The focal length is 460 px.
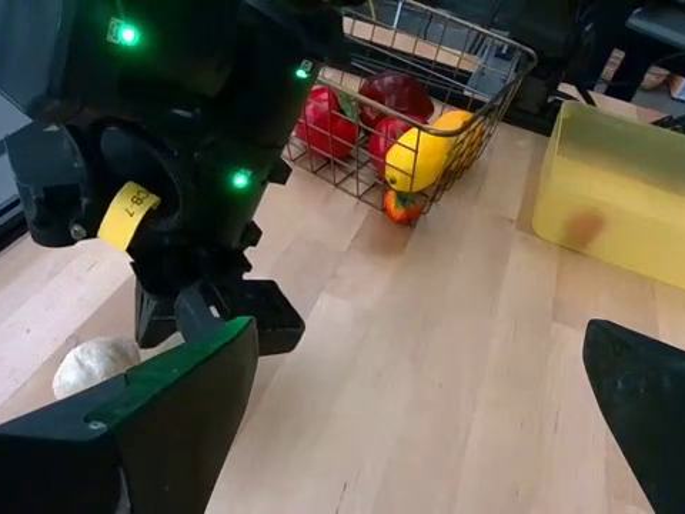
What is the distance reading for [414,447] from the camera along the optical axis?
0.296 meters

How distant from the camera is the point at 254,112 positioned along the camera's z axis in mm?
207

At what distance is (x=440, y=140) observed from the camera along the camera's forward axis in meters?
0.372

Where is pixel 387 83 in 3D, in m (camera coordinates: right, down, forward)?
(0.047, -0.180, 0.477)

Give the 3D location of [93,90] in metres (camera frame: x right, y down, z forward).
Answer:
(-0.081, -0.054, 0.156)

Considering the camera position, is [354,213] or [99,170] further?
[354,213]

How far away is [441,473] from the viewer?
287 mm

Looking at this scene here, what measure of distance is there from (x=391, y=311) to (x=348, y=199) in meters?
0.135

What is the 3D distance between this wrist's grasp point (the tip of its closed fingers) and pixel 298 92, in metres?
0.147

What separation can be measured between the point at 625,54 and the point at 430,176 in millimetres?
646

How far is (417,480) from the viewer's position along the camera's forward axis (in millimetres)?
283

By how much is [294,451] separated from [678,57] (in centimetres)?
85.2

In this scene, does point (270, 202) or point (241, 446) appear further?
point (270, 202)

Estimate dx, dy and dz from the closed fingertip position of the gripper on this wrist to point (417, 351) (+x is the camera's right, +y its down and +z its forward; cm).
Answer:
(3.8, 5.1, 23.7)

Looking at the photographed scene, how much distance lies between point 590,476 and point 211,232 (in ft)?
0.925

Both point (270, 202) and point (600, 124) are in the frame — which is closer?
point (270, 202)

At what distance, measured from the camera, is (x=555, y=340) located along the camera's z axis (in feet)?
1.182

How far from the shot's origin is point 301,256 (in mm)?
398

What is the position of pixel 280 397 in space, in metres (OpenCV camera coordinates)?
(-0.041, 0.095, 0.313)

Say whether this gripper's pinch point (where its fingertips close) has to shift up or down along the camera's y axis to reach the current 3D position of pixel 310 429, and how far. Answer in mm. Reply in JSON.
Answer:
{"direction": "down", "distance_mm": 91}

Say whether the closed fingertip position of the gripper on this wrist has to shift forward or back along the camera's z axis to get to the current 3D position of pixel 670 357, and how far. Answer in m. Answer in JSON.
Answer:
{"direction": "back", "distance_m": 0.029}

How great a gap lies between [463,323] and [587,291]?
0.426 ft

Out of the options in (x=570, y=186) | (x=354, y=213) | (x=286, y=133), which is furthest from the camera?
(x=570, y=186)

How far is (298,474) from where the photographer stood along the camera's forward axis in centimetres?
28.1

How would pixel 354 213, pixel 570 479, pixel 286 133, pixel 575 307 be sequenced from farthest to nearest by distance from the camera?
pixel 354 213 → pixel 575 307 → pixel 570 479 → pixel 286 133

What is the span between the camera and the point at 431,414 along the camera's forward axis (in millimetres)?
312

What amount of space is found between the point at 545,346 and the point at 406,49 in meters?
0.485
